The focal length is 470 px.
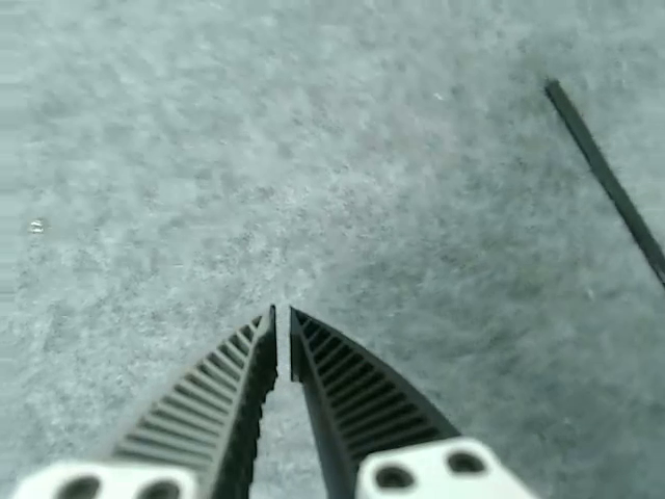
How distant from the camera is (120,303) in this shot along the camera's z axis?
18.8 centimetres

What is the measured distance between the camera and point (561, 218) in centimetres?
16.5

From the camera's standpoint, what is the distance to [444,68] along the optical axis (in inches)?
7.35

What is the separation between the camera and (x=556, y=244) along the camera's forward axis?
164 mm

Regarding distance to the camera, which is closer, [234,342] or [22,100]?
[234,342]

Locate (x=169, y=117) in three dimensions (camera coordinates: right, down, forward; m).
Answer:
(-0.070, -0.057, 0.205)

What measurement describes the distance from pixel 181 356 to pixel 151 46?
0.461 feet

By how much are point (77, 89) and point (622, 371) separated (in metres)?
0.248

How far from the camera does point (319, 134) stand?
190 mm

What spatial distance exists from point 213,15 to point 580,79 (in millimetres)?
157

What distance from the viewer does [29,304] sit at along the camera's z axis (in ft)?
0.643

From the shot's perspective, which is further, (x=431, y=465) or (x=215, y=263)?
(x=215, y=263)

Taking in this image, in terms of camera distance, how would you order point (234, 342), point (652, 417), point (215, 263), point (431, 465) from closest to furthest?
1. point (431, 465)
2. point (234, 342)
3. point (652, 417)
4. point (215, 263)

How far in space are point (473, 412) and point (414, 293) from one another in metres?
0.043

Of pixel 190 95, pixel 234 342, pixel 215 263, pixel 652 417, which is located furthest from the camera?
pixel 190 95

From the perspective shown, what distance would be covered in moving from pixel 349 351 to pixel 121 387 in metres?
0.113

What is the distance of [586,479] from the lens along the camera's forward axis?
146 millimetres

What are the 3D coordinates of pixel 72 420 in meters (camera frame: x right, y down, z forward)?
(-0.099, 0.066, 0.181)

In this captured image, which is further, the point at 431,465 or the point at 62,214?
the point at 62,214

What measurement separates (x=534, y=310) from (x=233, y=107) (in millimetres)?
143

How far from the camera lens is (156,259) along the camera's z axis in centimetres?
19.0

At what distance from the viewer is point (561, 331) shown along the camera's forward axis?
0.157 meters

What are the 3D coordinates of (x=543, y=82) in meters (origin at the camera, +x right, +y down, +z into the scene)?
(0.080, -0.063, 0.178)
